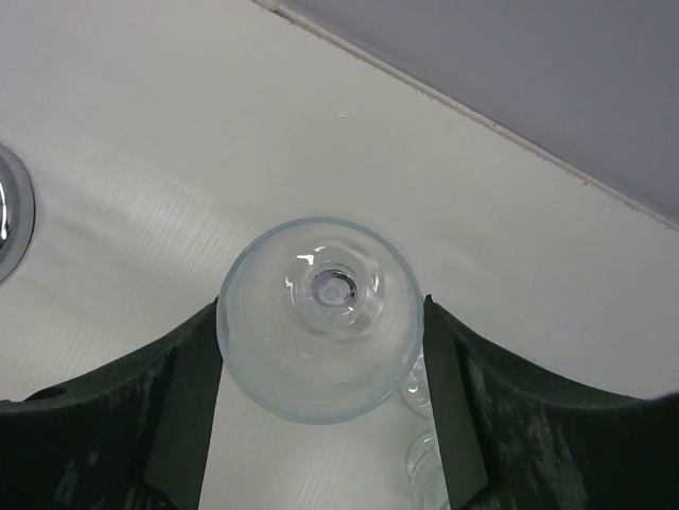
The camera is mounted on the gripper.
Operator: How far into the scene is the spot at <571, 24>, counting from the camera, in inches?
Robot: roughly 9.9 inches
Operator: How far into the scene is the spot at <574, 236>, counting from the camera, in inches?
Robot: roughly 14.4 inches
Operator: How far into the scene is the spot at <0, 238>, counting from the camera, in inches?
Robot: roughly 13.0 inches
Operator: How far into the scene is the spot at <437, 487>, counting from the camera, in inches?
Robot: roughly 13.5 inches
